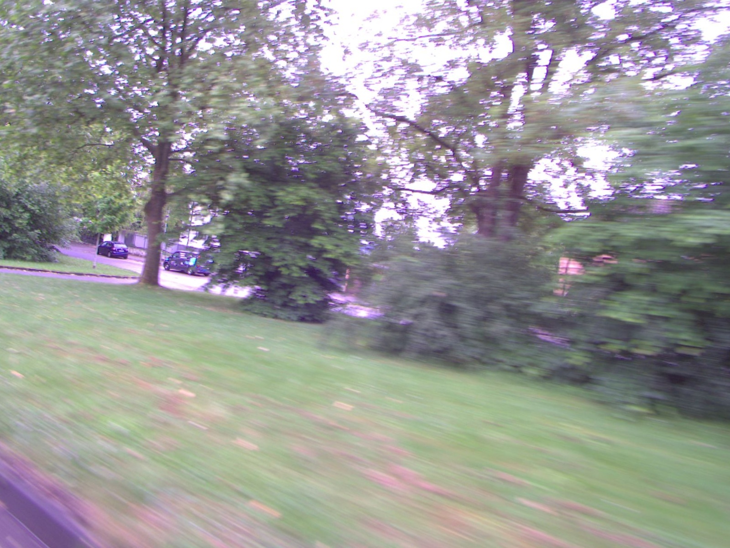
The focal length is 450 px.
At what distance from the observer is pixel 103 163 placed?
19578 millimetres

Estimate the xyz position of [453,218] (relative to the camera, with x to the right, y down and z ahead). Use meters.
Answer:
(3.69, -2.23, 19.10)

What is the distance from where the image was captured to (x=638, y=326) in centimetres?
573

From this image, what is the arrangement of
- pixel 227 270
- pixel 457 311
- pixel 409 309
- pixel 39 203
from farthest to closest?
pixel 39 203 → pixel 227 270 → pixel 457 311 → pixel 409 309

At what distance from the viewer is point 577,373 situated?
6866 millimetres

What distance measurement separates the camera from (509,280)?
25.6ft

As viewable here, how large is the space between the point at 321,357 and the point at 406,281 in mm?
1898

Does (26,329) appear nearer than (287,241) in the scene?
Yes

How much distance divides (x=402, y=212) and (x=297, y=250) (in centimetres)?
809

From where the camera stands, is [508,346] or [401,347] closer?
[508,346]

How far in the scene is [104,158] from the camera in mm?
19129

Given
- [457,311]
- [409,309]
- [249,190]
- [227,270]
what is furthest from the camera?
[227,270]

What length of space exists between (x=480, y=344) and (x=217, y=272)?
863 cm

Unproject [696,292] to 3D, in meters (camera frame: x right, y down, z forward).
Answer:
(4.00, 0.22, 5.55)

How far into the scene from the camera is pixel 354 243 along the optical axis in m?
13.3

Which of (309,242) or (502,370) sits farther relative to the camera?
(309,242)

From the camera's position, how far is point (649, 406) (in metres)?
6.19

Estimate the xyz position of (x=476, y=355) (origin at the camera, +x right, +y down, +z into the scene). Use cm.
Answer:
(181, 128, 740)

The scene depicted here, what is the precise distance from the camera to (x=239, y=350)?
22.7 ft

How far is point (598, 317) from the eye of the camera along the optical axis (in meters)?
5.96

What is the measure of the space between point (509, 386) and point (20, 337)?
6802mm

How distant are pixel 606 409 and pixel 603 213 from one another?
3.43m

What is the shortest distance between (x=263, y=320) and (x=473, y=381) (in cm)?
655
